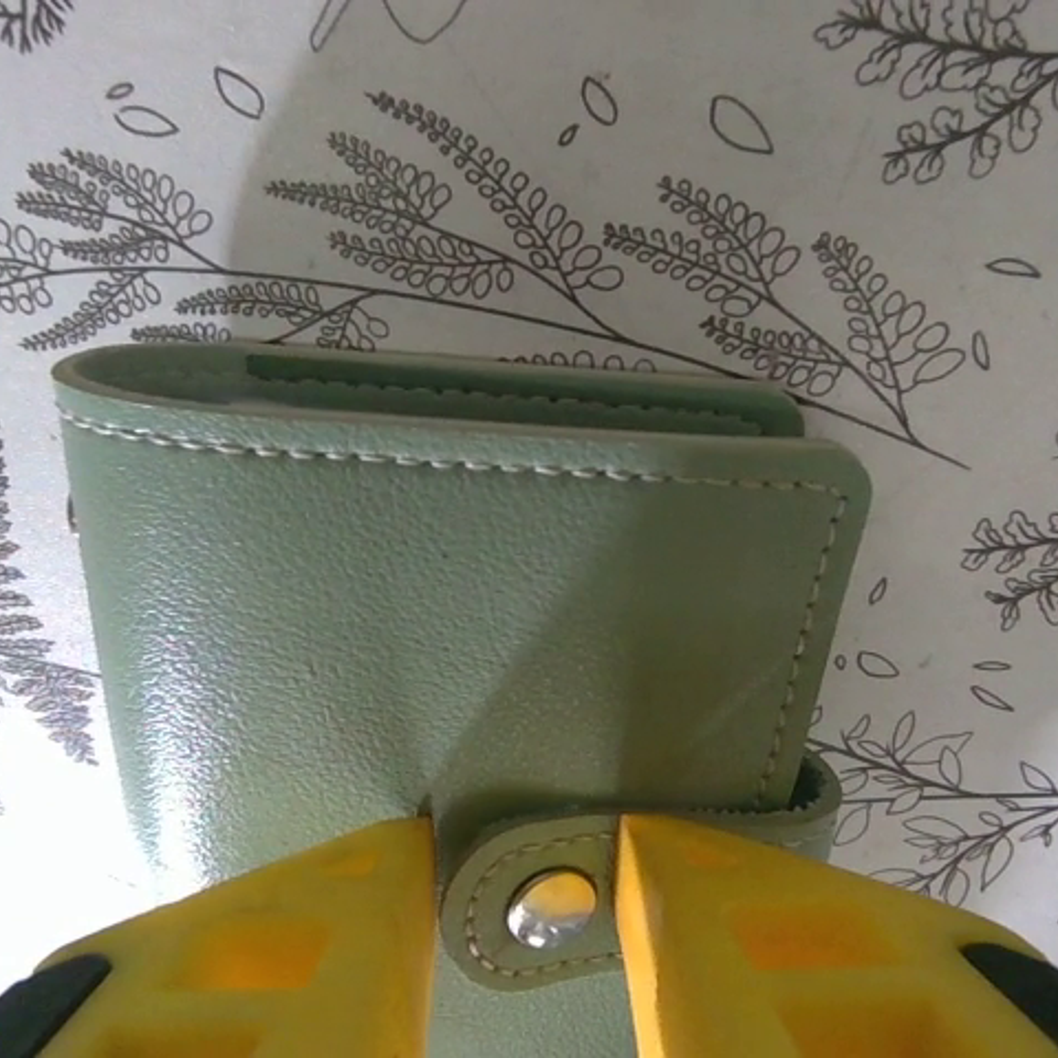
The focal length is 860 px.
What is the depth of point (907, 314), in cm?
8.4
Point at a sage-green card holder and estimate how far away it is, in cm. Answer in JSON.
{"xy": [486, 596], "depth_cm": 7.9}
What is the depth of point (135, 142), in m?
0.085
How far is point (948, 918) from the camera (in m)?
0.066
